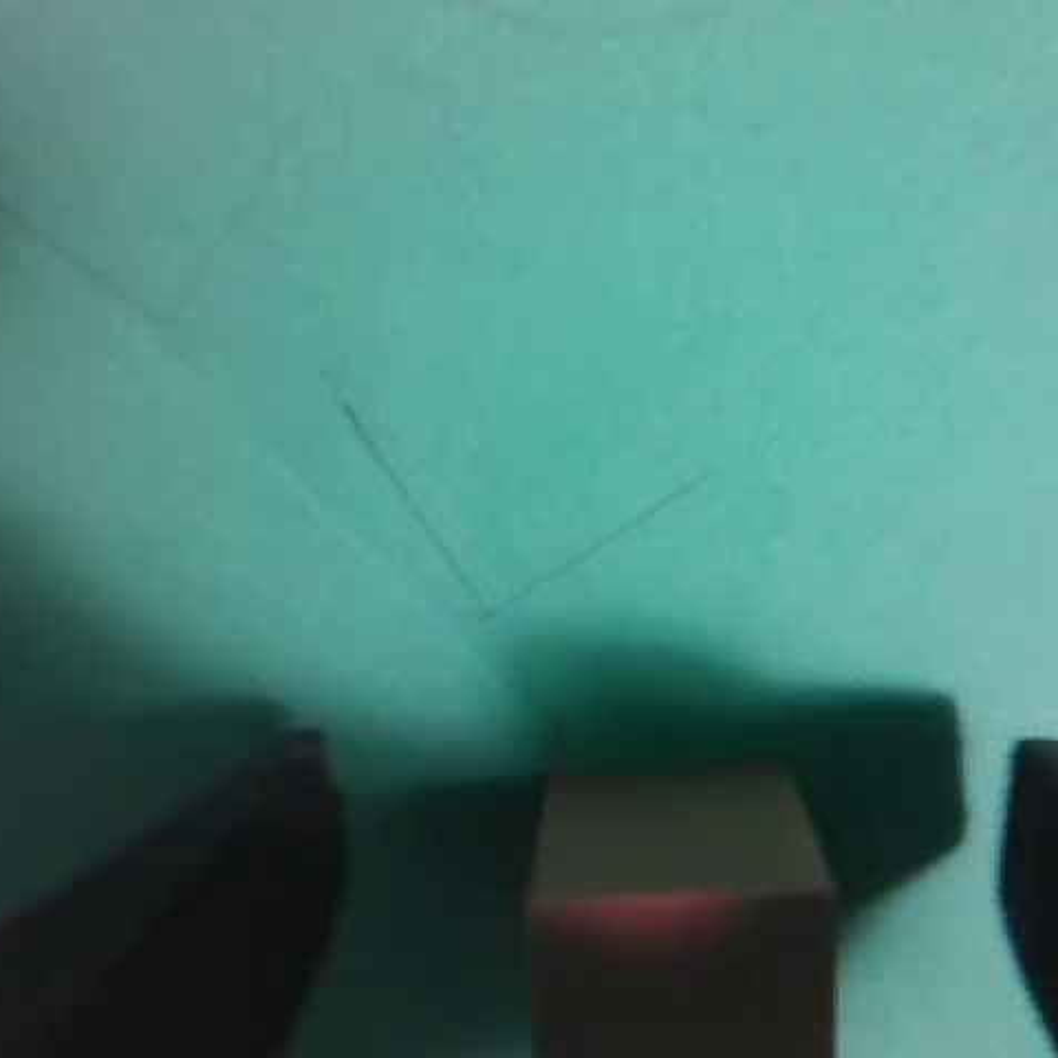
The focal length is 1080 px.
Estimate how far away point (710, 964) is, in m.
0.105
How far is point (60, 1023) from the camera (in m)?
0.066
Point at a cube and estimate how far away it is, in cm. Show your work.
Location: (677, 909)
Edges: (525, 912), (838, 912)
Apparent size = 838 - 525 = 313 px
Physical size ≈ 3.0 cm
Depth = focal length · physical size / apparent size = 1080 · 3.0 / 313 = 10.4 cm
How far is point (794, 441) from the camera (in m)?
0.125
